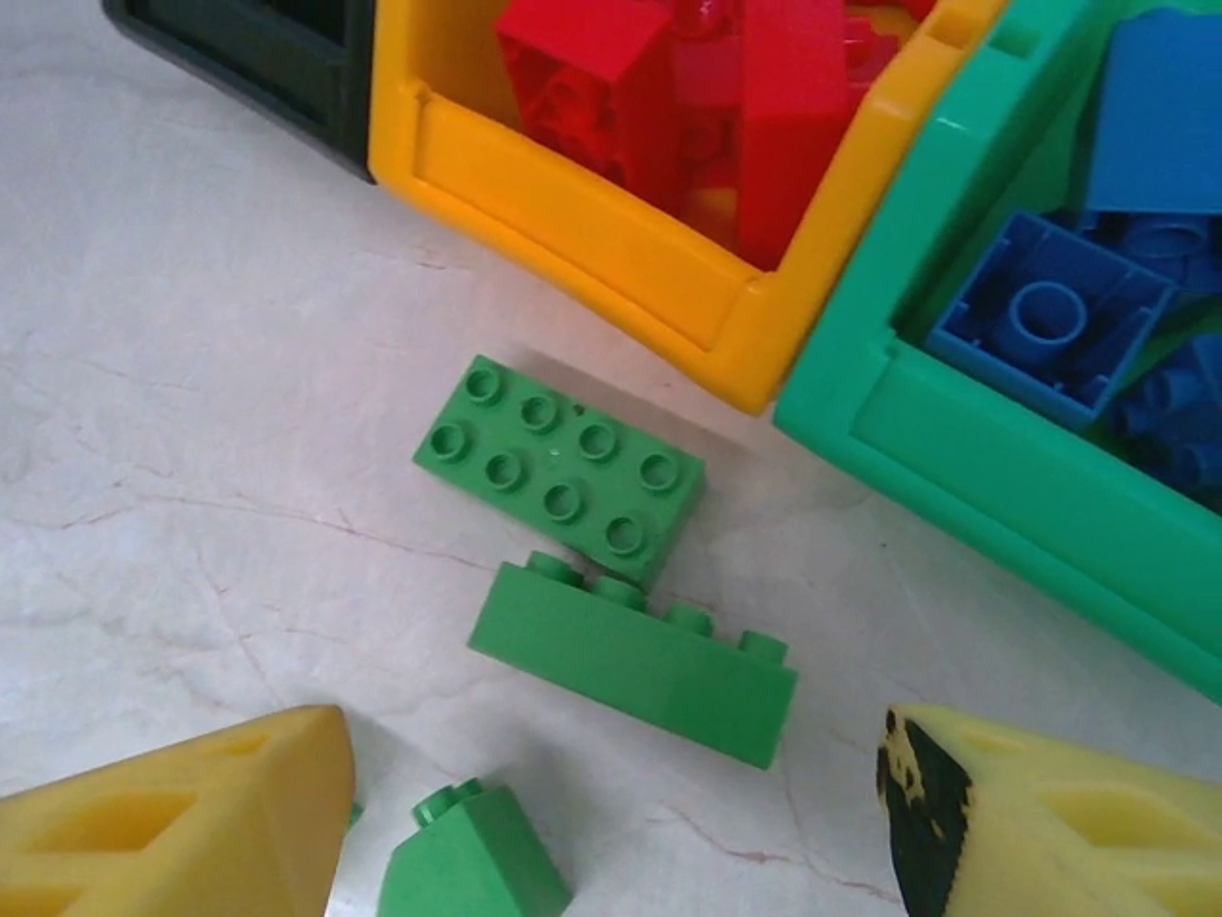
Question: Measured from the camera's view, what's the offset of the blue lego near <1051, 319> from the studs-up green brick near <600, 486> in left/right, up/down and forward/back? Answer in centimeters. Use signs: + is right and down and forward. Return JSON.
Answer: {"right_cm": 8.8, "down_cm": -3.3, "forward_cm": -2.6}

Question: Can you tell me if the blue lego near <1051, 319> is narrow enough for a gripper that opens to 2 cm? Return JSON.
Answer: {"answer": false}

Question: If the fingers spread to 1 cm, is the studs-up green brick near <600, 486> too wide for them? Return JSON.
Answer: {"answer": true}

